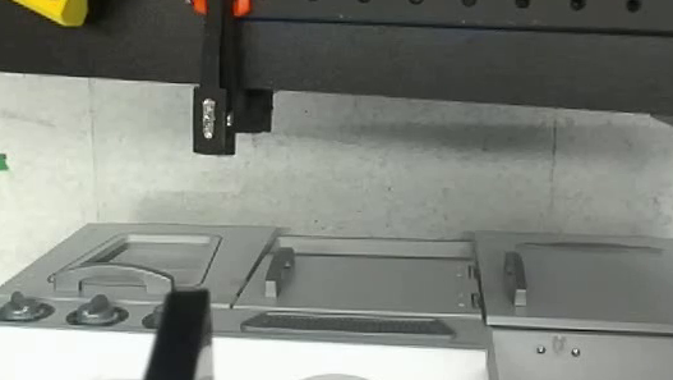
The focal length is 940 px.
1. What's the distance from my viewpoint to pixel <92, 71>?
It's roughly 53.0 centimetres from the lens.
2. What's the distance from my viewpoint to pixel <347, 326>?
It's roughly 85.6 centimetres from the lens.
3. What's the distance from my viewpoint to pixel <142, 273>?
It's roughly 99.8 centimetres from the lens.
